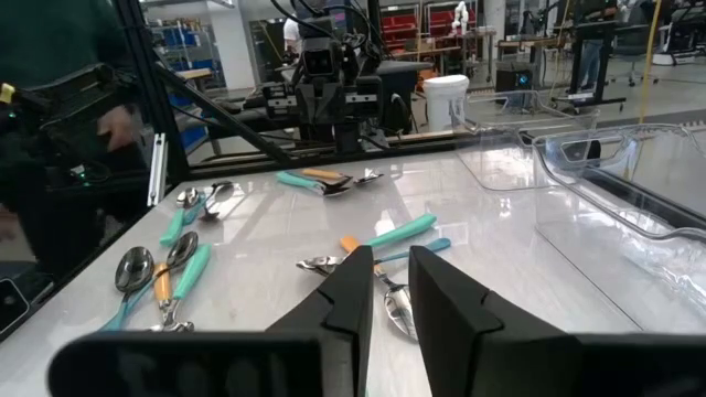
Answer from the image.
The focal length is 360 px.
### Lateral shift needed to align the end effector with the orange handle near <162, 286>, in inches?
left by 8.4 inches

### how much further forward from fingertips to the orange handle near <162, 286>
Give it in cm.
21.8 centimeters

